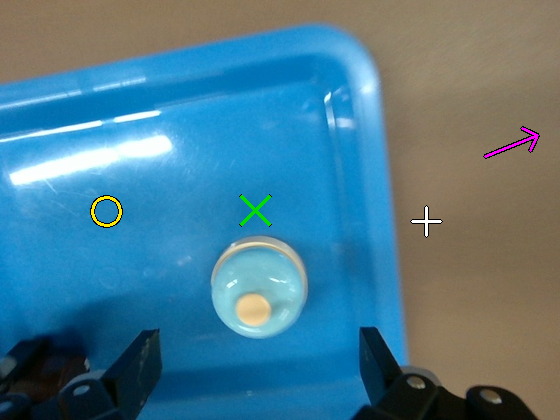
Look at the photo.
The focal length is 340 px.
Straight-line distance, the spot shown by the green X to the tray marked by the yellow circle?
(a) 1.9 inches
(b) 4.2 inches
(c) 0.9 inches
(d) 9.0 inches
(b)
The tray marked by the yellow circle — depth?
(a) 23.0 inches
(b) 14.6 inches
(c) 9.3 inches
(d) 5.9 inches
(c)
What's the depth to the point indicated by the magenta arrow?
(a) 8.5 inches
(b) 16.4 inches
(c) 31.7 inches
(a)
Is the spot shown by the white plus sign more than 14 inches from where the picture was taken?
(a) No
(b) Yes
(a)
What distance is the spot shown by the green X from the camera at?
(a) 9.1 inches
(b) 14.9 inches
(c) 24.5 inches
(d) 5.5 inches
(a)
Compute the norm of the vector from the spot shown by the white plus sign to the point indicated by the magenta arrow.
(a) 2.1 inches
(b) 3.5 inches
(b)
